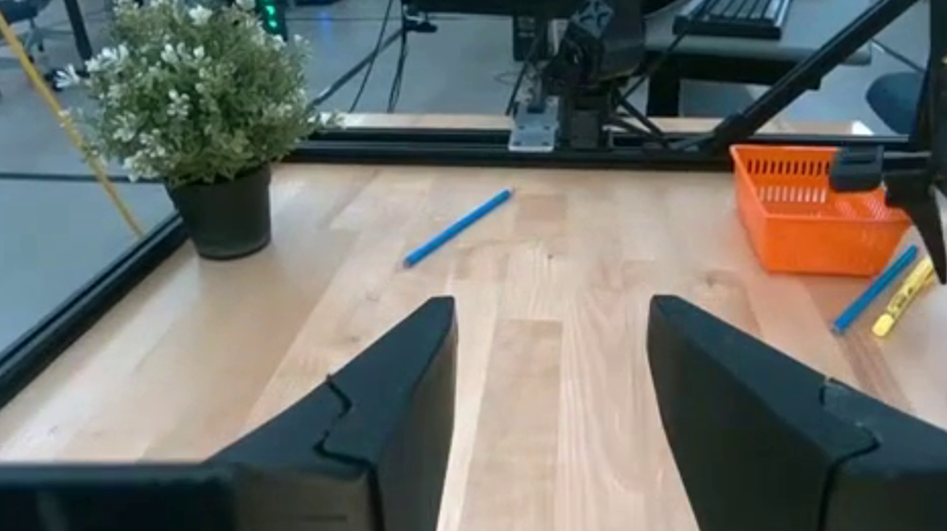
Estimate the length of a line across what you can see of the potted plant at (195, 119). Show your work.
True size: about 14.5 cm
Opposite edges: (140, 177), (276, 37)
Size in pixels = sqrt((276 - 140)^2 + (177 - 37)^2) = 195 px
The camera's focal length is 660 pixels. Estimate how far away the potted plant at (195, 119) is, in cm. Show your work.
Depth = focal length * true size / size in pixels = 660 * 14.5 / 195 = 49.1 cm
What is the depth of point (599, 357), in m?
0.44
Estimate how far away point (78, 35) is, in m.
3.73
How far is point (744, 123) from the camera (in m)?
0.69
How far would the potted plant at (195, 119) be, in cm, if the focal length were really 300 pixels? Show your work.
Depth = focal length * true size / size in pixels = 300 * 14.5 / 195 = 22.3 cm
